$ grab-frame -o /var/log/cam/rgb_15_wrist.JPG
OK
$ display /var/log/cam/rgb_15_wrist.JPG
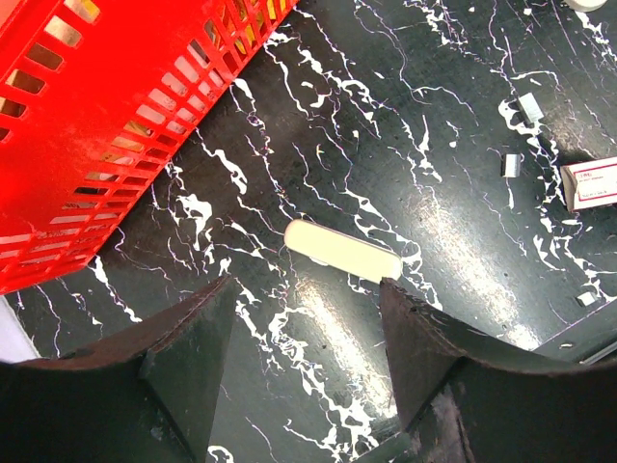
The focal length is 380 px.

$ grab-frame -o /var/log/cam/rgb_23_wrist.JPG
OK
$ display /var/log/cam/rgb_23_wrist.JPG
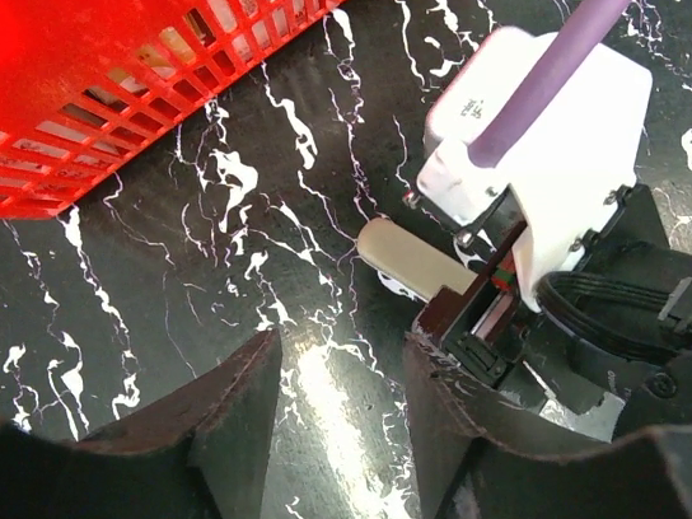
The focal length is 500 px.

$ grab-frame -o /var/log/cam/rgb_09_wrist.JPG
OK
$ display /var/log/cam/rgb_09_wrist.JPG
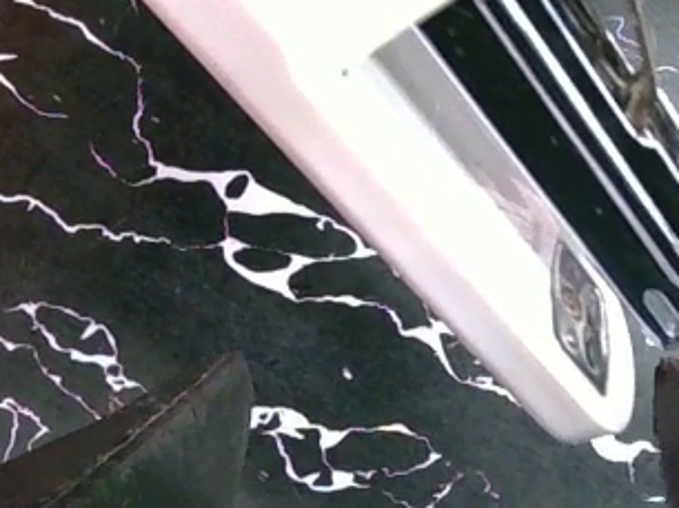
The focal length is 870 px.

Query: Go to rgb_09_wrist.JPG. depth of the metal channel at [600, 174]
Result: Somewhere near 88 mm.
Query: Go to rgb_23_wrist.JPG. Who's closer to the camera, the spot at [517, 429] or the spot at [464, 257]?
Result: Pretty sure it's the spot at [517, 429].
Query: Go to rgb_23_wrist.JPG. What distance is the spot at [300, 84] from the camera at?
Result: Roughly 353 mm.
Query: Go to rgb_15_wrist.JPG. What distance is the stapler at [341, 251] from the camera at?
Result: The camera is 315 mm from the stapler at [341, 251].
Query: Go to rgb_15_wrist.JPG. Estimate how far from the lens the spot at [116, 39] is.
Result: Roughly 208 mm from the viewpoint.
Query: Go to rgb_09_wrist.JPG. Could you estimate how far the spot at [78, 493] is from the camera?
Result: Roughly 92 mm.
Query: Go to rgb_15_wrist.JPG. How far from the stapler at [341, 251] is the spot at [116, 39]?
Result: About 212 mm.
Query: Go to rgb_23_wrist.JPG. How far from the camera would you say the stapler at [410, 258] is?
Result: 296 mm or so.
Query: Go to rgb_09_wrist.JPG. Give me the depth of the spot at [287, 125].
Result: Depth: 80 mm.
